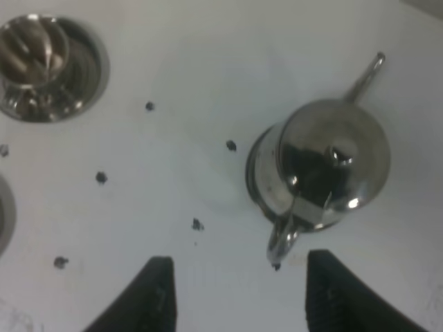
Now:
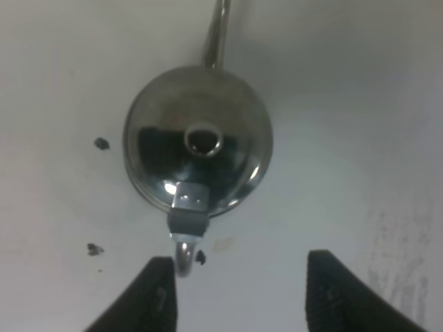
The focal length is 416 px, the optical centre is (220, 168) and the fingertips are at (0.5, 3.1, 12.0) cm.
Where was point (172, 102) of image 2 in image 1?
[324, 121]
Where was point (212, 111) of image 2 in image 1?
[353, 136]
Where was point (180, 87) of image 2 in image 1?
[332, 112]
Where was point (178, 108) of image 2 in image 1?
[328, 127]
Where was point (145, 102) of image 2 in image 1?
[304, 116]
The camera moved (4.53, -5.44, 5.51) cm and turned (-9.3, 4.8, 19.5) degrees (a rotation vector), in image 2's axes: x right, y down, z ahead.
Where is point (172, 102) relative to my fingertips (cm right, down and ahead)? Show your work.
Match in image 1: (324, 121)
Lens distortion: small
With the camera's turn undone = (324, 121) rotated by (9.3, -4.8, -19.5) degrees = (258, 26)
Parallax in x = 258 - 172 = 86 px
Pixels from centre = 258 - 220 = 38 px
Depth = (focal length × move right - pixels from centre × move ahead) / parallax = (416 × 4.53 - 38 × 5.51) / 86 = (1884.48 - 209.38) / 86 = 1675.1 / 86 = 19.5 cm
Right of the camera = (x - centre x) × depth / focal length = (172 - 220) × 19.5 / 416 = -2.2 cm
Down from the camera = (y - centre y) × depth / focal length = (102 - 168) × 19.5 / 416 = -3.1 cm
From the fingertips = (right, down, depth) - fingertips = (-2.2, -3.1, 19.5) - (0.5, 3.1, 12.0) = (-2.7, -6.2, 7.5) cm
Between the fingers? no
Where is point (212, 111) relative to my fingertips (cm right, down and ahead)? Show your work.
Match in image 1: (353, 136)
Lens distortion: small
With the camera's turn undone = (353, 136) rotated by (9.3, -4.8, -19.5) degrees = (290, 32)
Parallax in y = 32 - 111 = -79 px
Pixels from centre = 32 - 168 = -136 px
Depth = (focal length × move down - pixels from centre × move ahead) / parallax = (416 × (-5.44) - (-136) × 5.51) / (-79) = (-2263.04 - (-749.36)) / (-79) = -1513.68 / (-79) = 19.2 cm
Right of the camera = (x - centre x) × depth / focal length = (212 - 220) × 19.2 / 416 = -0.4 cm
Down from the camera = (y - centre y) × depth / focal length = (111 - 168) × 19.2 / 416 = -2.6 cm
From the fingertips = (right, down, depth) - fingertips = (-0.4, -2.6, 19.2) - (0.5, 3.1, 12.0) = (-0.9, -5.7, 7.2) cm
Between the fingers? no
